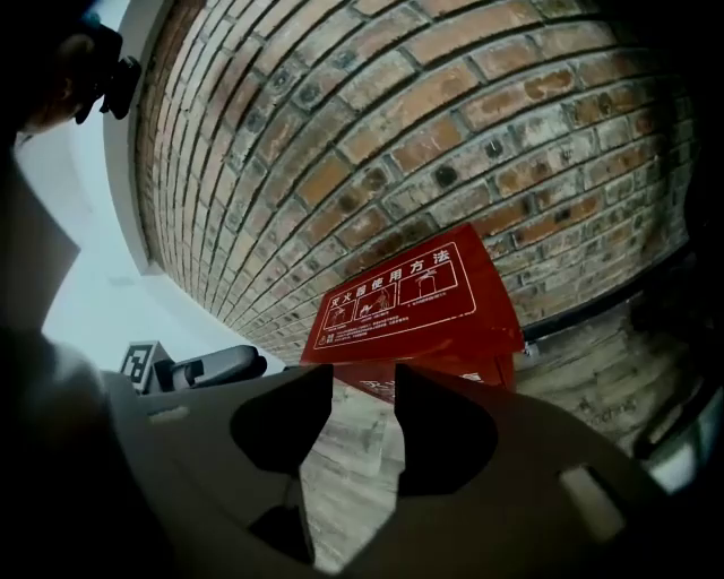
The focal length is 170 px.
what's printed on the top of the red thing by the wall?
it has white chinese writing and a row of small framed instruction pictures.

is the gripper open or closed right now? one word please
open

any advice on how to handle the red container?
keep it upright and don't block it

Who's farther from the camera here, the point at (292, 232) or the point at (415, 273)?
the point at (292, 232)

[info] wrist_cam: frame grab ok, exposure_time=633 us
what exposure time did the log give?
the log gave an exposure time of 633 us.

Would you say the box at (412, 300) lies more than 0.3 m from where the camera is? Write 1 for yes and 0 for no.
0

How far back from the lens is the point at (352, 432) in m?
approximately 0.664 m

